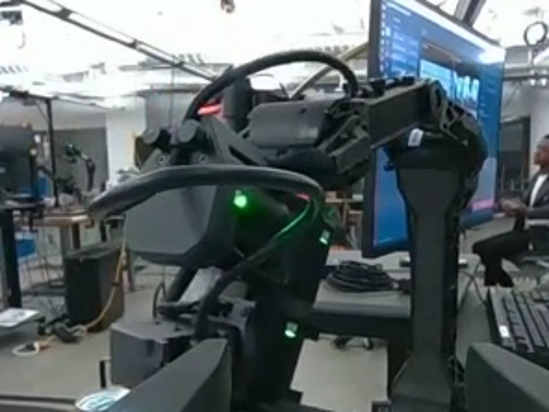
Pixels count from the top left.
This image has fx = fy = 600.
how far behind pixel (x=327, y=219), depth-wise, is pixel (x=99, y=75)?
Approx. 5.33 meters.
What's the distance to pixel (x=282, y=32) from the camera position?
Approx. 5.19 meters.
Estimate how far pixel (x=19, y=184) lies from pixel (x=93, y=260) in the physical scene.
Approx. 0.74 meters.
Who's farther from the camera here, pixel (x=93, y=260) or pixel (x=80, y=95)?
Pixel (x=80, y=95).
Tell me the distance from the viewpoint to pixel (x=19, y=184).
Approx. 4.38 meters.
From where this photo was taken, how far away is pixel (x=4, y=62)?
Approx. 5.56 meters.
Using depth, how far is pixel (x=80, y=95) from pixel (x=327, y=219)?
Approx. 5.70 meters.
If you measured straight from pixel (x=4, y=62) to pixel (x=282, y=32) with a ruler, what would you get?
Approx. 2.51 meters.
